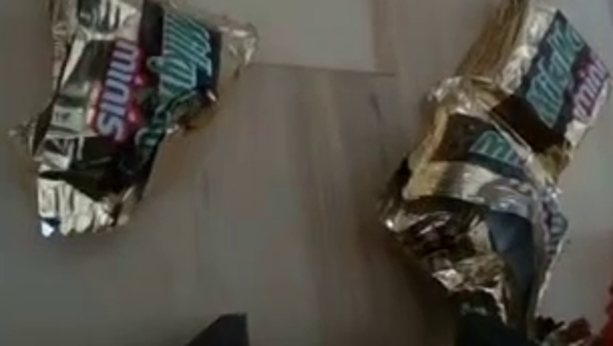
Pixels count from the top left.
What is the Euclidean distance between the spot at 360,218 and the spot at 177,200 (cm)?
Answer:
Somewhere around 3.5 cm.
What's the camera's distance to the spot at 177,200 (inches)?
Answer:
I'd say 4.4 in.
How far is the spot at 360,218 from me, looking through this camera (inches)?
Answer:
Close to 4.9 in.
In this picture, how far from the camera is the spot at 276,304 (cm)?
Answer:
11.3 cm.
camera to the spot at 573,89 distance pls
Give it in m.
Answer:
About 0.140 m from the camera.
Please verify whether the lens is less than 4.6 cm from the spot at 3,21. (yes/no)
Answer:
No.
